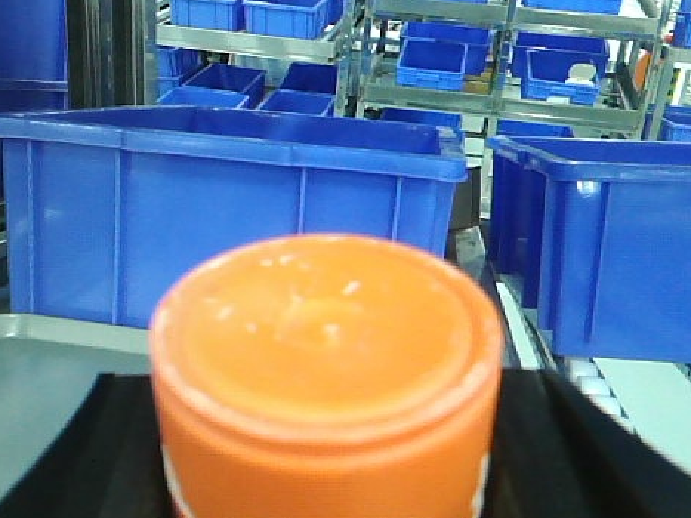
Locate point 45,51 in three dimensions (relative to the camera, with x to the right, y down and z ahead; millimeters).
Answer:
(-432, -299, 1027)

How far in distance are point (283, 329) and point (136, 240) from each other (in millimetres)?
483

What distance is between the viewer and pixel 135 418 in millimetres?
99

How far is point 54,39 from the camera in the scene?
104.6 cm

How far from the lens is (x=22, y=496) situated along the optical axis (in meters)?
0.08

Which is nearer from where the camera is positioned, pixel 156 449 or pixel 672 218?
pixel 156 449

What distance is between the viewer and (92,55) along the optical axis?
3.202 ft

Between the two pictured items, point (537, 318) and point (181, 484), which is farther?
point (537, 318)

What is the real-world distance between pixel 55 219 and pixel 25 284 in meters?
0.06

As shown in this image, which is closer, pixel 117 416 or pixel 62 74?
pixel 117 416

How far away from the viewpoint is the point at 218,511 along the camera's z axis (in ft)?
0.28

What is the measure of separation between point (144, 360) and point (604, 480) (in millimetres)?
483

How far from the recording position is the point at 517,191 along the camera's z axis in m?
0.79

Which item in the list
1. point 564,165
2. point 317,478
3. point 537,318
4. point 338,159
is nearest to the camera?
point 317,478

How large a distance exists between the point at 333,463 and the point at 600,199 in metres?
0.59

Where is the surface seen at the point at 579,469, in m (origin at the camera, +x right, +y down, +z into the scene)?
(0.028, 0.026, 0.092)

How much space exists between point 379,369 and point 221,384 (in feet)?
0.06

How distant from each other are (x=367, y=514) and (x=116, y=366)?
0.47 m

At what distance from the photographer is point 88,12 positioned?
3.143 ft

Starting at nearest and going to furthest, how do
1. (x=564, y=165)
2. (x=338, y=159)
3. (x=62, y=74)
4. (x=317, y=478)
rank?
(x=317, y=478) → (x=338, y=159) → (x=564, y=165) → (x=62, y=74)

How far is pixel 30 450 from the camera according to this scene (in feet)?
1.34

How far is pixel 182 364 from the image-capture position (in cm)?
8.7

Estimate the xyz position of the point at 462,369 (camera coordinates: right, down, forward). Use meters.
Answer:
(0.014, 0.013, 0.087)
